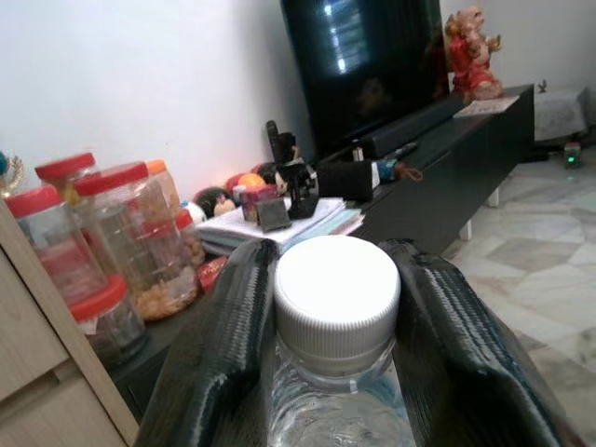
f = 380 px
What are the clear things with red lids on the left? Plastic storage jars
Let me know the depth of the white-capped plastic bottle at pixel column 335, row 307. about 73 mm
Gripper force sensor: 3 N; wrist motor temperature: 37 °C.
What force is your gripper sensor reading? My gripper force sensor reads 3 N.
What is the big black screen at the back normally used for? It is normally used for watching shows and films.
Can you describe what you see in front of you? A clear bottle with a white cap sits between two dark gripper fingers, with red-lidded jars, a stack of papers and a television on a long dark cabinet beyond it in a room with a shiny tiled floor.
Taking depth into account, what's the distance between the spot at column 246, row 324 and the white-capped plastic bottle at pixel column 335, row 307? about 19 mm
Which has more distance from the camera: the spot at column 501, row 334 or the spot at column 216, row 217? the spot at column 216, row 217
